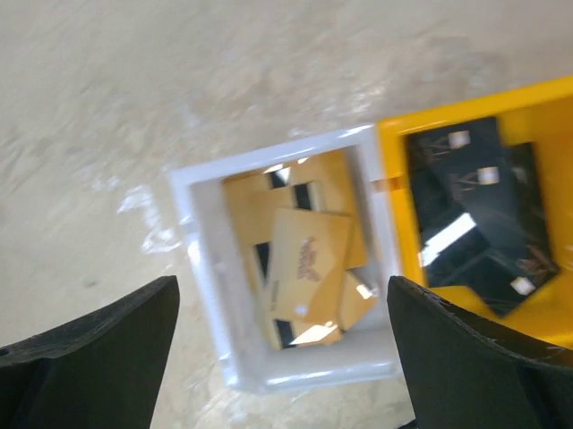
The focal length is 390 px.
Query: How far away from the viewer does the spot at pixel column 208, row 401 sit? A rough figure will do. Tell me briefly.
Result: Around 0.34 m.
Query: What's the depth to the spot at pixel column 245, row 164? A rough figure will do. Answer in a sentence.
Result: The spot at pixel column 245, row 164 sits about 0.22 m away.
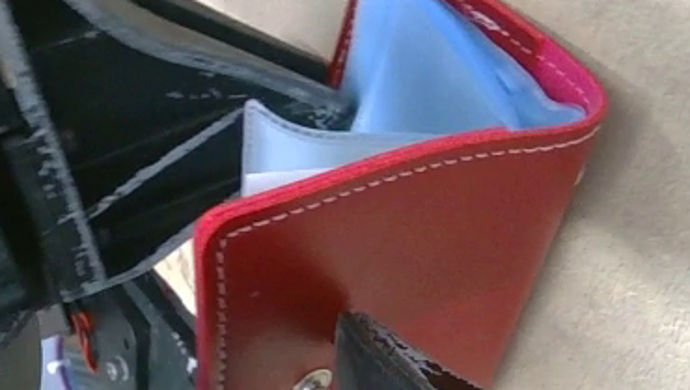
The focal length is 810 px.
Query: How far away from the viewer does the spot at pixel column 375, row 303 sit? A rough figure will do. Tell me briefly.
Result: Around 0.15 m.
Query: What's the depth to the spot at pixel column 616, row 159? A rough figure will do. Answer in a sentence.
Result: The spot at pixel column 616, row 159 sits about 0.17 m away.
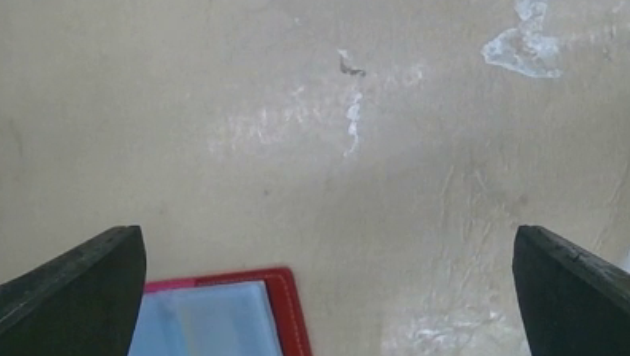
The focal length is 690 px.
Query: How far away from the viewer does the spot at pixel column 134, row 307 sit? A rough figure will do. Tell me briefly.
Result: Around 0.14 m.
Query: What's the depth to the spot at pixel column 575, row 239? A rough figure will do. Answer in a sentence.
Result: The spot at pixel column 575, row 239 sits about 0.28 m away.
